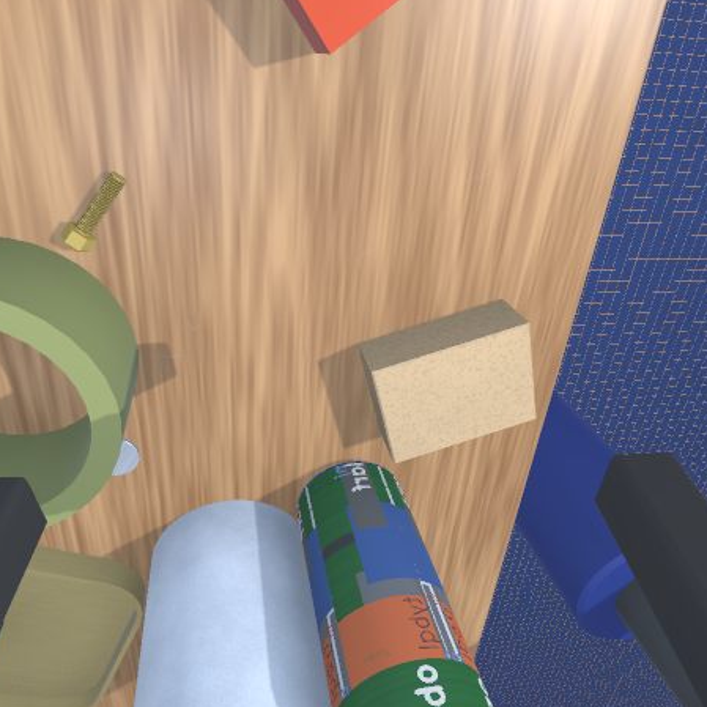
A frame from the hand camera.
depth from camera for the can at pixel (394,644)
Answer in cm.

~18.7 cm

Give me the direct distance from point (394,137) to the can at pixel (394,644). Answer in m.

~0.176 m

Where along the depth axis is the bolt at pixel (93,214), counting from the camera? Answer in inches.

~7.3 in

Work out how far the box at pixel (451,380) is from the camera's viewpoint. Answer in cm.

~22.9 cm

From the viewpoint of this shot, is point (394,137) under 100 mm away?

no

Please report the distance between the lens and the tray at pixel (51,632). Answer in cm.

~28.1 cm

